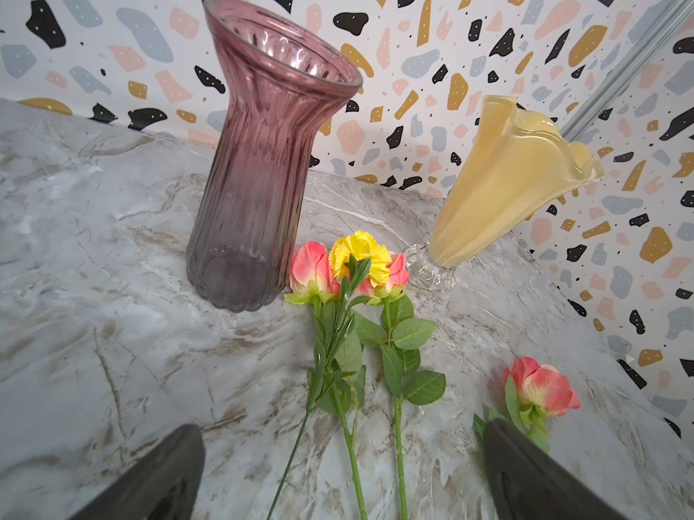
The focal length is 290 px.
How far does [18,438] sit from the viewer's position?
0.577 feet

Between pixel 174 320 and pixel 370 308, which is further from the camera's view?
pixel 370 308

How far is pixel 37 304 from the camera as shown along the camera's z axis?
0.23 m

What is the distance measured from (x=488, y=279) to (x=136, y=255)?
1.751 ft

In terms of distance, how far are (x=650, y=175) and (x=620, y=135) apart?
10.1 cm

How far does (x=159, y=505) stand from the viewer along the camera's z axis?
0.07m

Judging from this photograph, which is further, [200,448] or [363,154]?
[363,154]

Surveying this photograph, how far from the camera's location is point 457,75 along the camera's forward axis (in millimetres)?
531

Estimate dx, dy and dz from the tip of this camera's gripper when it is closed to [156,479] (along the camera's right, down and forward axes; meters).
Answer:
(-0.046, -0.003, -0.024)

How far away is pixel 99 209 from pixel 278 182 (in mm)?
222

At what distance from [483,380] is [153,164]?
49.9 cm

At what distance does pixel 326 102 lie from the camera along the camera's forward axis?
0.18m

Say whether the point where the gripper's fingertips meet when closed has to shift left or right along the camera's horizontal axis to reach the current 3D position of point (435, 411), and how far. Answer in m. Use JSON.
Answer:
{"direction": "right", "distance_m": 0.098}

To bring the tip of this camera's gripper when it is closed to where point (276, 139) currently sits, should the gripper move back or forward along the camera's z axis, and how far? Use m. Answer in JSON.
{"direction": "forward", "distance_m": 0.103}

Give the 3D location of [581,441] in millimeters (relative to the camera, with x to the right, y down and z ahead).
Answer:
(307, 222, 379)

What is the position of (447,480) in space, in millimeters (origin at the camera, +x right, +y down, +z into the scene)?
(95, 196, 272)

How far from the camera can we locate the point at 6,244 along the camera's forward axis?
24.5cm

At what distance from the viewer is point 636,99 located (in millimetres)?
612

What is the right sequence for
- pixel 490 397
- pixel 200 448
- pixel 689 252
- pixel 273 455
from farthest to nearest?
pixel 689 252
pixel 490 397
pixel 273 455
pixel 200 448

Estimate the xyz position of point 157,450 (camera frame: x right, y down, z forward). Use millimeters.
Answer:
(-52, 49, 78)

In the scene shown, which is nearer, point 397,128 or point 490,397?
point 490,397

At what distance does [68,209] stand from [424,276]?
1.412ft

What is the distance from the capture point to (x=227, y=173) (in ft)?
0.72

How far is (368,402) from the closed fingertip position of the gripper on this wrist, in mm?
215

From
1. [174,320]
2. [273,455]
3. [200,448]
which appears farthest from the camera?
[174,320]

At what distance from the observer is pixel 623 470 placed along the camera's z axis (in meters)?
0.38

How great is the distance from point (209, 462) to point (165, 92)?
0.44m
